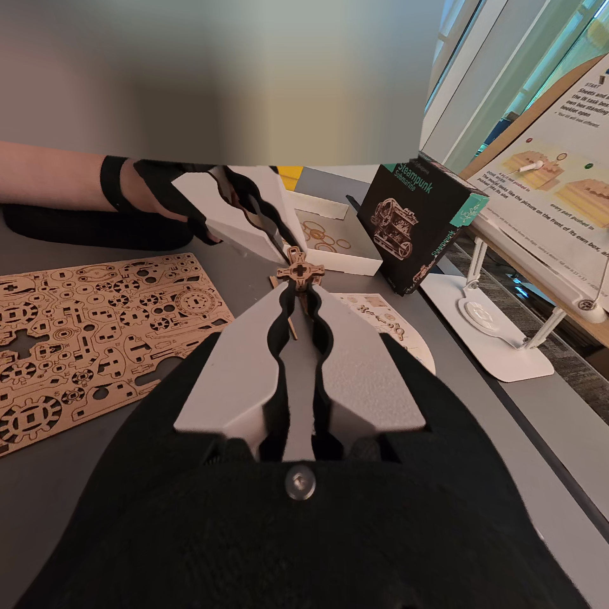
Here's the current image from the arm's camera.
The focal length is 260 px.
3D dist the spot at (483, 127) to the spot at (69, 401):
385 centimeters
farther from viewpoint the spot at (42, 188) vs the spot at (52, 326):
the spot at (42, 188)
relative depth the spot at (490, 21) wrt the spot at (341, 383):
230 centimeters
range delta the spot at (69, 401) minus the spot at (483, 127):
-256 centimeters
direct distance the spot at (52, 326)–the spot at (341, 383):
26 centimeters
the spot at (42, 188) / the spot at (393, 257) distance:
44 centimeters
